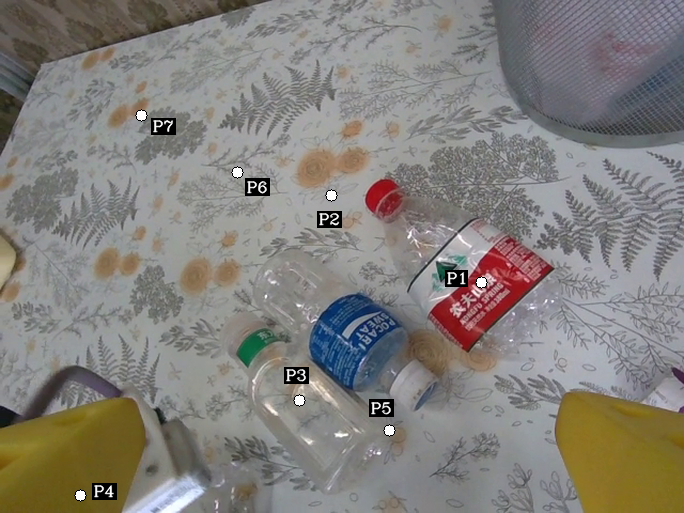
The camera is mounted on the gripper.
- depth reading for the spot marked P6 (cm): 47.9
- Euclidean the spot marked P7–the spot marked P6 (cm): 22.5
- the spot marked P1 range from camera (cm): 29.7
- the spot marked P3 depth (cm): 29.7
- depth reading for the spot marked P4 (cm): 7.3
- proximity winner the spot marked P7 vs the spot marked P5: spot marked P5
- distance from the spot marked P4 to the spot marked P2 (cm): 36.1
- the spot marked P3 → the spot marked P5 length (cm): 7.8
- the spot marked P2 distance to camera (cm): 41.7
